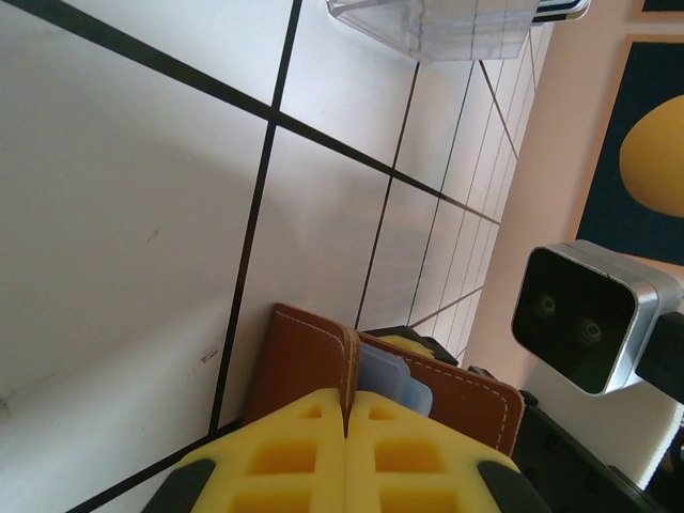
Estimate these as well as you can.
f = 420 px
Q1. Quick one: depth of point [112, 183]? I need it in centimetres. Answer in JSON.
A1. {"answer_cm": 8.2}

Q2. Say the depth of point [544, 64]. I need it in centimetres. Answer in JSON.
A2. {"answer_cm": 65.8}

Q3. camera to point [356, 245] distance pls
I need it in centimetres. Answer in JSON.
A3. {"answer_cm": 19.3}

